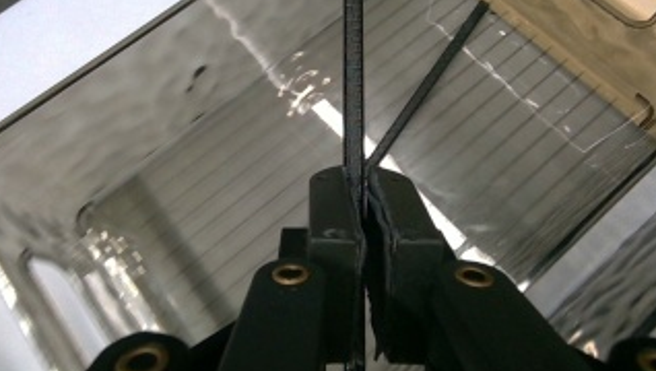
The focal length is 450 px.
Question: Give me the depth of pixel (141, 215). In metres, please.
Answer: Depth: 0.223 m.

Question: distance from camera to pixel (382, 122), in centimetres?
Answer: Pixel (382, 122) sits about 22.8 cm away.

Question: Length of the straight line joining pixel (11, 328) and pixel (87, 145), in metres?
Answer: Approximately 0.100 m.

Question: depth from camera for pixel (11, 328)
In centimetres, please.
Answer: That's 21.1 cm.

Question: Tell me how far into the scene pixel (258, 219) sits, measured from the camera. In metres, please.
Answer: Estimated at 0.218 m.

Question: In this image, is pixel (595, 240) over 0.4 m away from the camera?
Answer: No.

